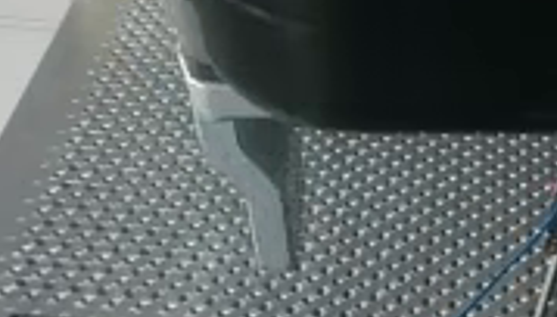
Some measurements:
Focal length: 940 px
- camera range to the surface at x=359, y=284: 71.0 centimeters.
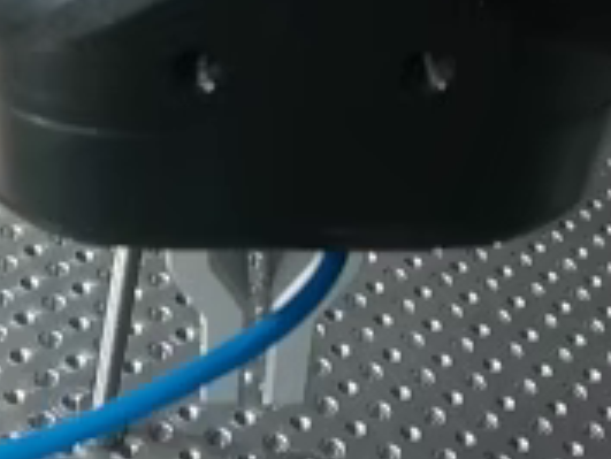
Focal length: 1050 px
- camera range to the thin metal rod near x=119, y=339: 31.4 centimeters.
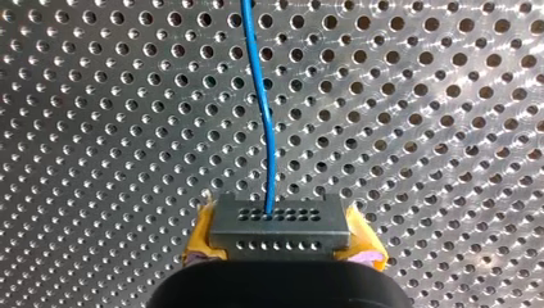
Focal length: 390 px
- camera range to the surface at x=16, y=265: 38.2 centimeters.
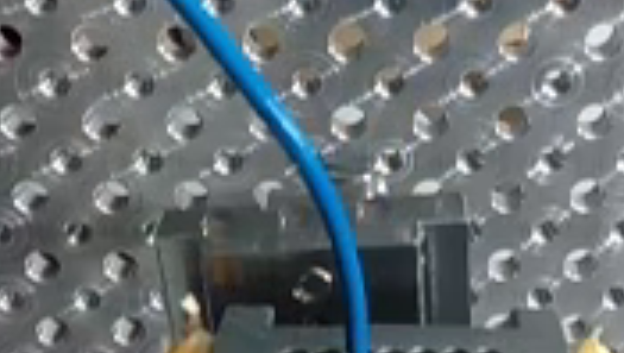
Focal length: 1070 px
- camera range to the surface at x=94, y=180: 27.3 centimeters.
